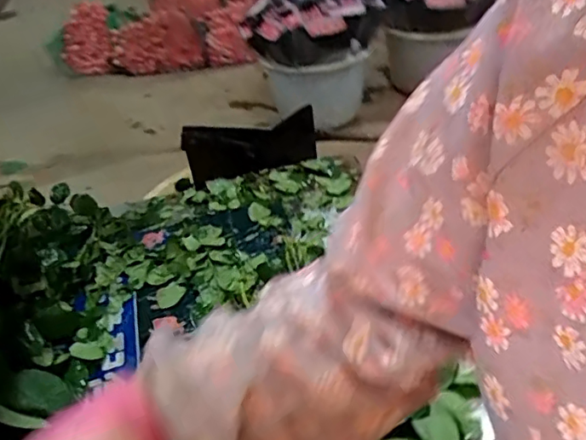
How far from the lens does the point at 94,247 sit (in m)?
0.94

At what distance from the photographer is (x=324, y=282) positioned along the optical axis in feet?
1.33

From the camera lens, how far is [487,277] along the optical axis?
0.28m

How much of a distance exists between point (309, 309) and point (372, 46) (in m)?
2.42

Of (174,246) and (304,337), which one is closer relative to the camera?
(304,337)

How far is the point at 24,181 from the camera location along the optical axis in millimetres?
2225

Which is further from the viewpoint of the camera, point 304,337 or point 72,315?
point 72,315

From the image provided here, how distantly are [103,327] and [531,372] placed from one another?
672 millimetres

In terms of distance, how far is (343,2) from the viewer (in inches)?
98.69

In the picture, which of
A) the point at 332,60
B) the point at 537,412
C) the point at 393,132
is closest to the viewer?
the point at 537,412

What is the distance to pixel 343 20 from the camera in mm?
2387

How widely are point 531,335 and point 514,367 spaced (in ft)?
0.07

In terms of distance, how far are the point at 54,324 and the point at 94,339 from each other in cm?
6.1

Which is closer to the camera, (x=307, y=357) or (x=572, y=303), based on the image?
(x=572, y=303)

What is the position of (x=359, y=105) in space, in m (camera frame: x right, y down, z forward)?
(0.330, -0.568, 2.807)

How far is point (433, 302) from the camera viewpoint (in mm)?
359

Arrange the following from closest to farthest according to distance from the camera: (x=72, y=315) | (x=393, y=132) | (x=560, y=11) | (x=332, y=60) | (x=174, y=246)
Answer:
(x=560, y=11)
(x=393, y=132)
(x=72, y=315)
(x=174, y=246)
(x=332, y=60)

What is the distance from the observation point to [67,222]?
990mm

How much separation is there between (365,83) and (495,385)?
258.6 cm

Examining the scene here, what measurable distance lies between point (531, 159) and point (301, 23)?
228.9 centimetres

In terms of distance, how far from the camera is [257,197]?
1048mm

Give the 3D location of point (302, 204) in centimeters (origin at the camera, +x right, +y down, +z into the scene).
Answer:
(1.8, -2.9, 102.7)

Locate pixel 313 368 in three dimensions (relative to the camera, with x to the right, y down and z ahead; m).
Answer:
(0.014, 0.103, 0.394)
